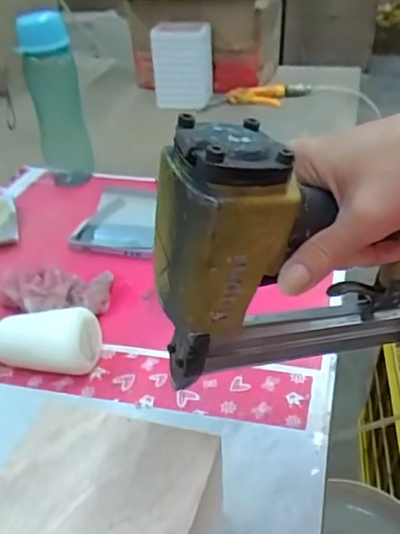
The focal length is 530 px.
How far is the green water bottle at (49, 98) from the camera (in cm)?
83.0
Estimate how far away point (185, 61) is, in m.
1.128
